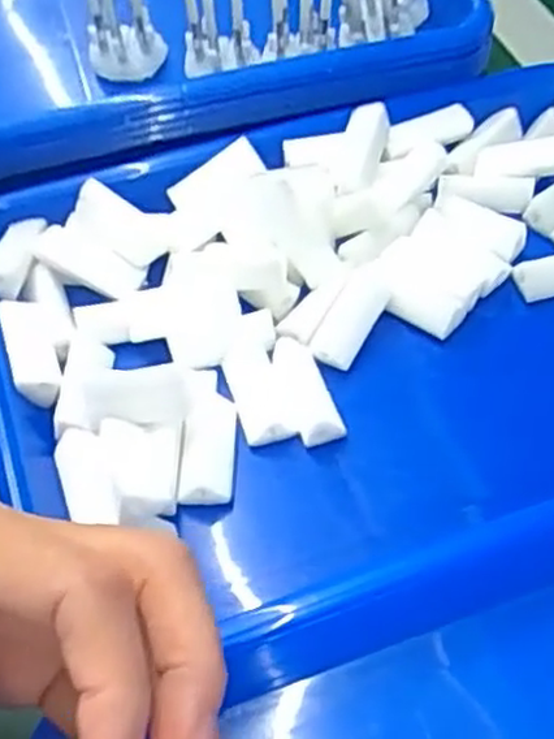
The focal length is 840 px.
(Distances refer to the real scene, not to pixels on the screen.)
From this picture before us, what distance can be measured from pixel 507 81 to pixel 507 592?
0.935 feet

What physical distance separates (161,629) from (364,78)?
1.056 feet

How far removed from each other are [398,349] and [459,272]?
0.043 meters

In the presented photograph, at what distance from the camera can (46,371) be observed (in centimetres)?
34.8

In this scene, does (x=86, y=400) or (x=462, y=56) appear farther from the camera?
(x=462, y=56)

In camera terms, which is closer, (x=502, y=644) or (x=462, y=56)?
(x=502, y=644)

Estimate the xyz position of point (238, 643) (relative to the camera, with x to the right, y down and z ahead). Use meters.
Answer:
(-0.014, 0.094, 0.280)

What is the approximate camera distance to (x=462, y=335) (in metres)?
0.376

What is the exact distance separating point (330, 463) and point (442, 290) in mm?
93

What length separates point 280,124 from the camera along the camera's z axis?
16.88 inches

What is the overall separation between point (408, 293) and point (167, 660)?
0.737ft

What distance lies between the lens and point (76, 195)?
0.410 meters

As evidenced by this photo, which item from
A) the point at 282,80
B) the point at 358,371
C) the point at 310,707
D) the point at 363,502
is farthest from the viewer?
the point at 282,80

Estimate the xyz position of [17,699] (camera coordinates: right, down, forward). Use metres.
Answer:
(-0.070, 0.089, 0.224)

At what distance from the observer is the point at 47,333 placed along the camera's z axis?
363 mm

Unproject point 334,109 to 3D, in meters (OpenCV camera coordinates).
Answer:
(0.029, -0.126, 0.432)

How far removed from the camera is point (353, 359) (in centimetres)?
36.3

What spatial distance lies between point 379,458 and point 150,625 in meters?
0.161

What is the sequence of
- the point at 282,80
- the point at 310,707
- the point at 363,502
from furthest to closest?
1. the point at 282,80
2. the point at 363,502
3. the point at 310,707

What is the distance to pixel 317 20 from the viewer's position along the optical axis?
45.2 centimetres

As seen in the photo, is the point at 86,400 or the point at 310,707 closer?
the point at 310,707

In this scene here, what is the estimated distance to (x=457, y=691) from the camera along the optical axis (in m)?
0.280

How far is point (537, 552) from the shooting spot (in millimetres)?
288
